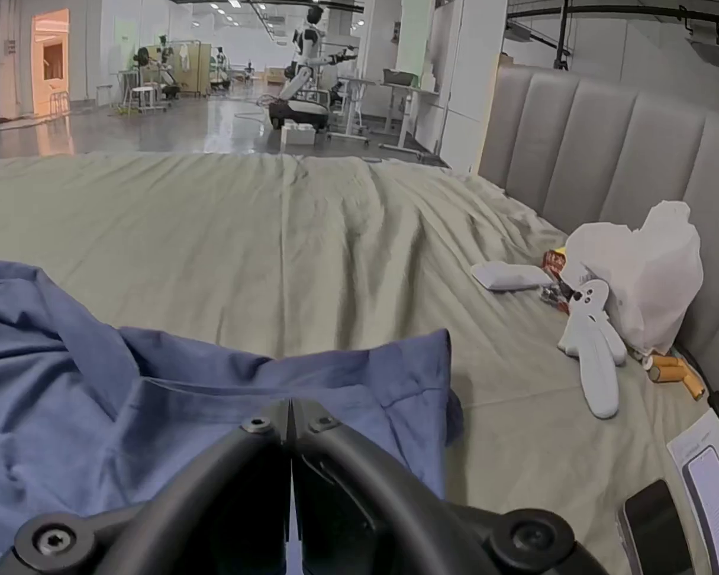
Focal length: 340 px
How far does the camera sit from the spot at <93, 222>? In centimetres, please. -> 39.0
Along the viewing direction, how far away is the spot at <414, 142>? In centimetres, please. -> 379.5
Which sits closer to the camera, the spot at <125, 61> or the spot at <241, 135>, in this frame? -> spot at <241, 135>
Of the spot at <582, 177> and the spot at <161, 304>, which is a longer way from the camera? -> spot at <582, 177>
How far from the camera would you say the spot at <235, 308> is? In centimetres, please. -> 31.5
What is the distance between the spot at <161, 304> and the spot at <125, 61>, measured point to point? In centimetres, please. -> 733.9
